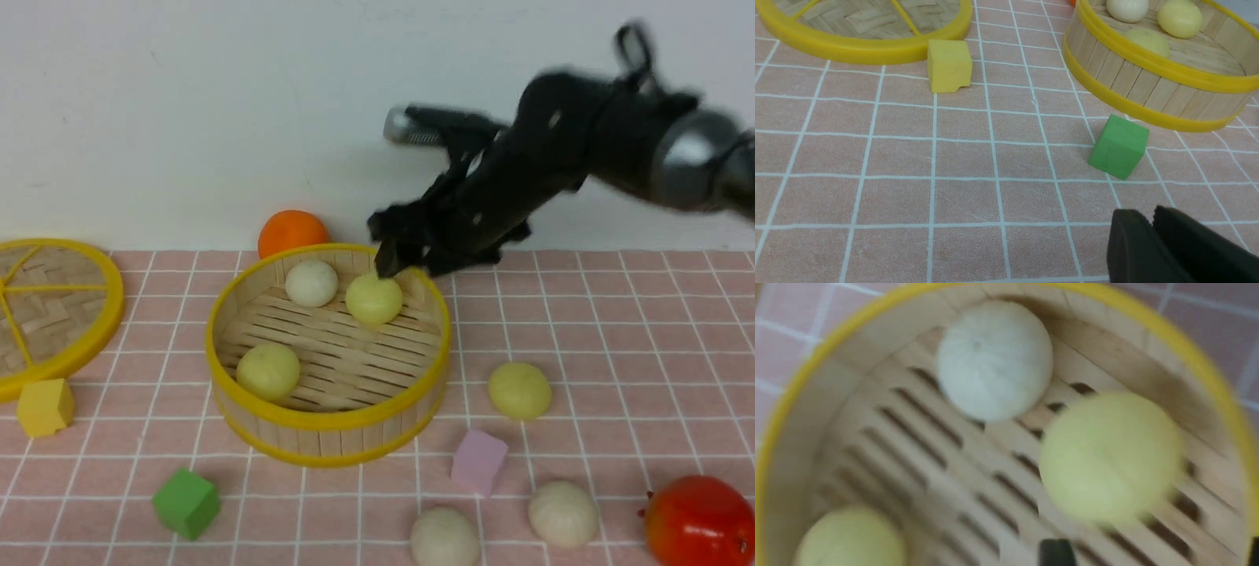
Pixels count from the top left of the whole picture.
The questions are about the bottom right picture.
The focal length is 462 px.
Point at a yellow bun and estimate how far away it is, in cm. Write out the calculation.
Location: (1109, 457)
Endpoints: (1112, 391), (1112, 529)
Span in pixels = 529 - 391 = 138 px
True span ≈ 5.7 cm
Depth = focal length * true span / span in pixels = 462 * 5.7 / 138 = 19.1 cm
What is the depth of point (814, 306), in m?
0.287
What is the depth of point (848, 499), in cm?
26.0
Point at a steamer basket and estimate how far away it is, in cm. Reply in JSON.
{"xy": [787, 424], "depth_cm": 23.9}
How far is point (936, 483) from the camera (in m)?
0.242
